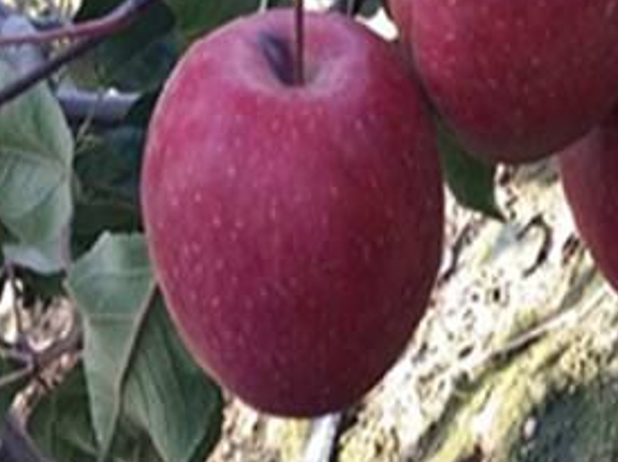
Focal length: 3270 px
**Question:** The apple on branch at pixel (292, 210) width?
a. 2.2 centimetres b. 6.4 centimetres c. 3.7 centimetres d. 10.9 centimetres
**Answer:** b

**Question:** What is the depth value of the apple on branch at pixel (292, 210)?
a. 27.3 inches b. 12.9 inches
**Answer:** a

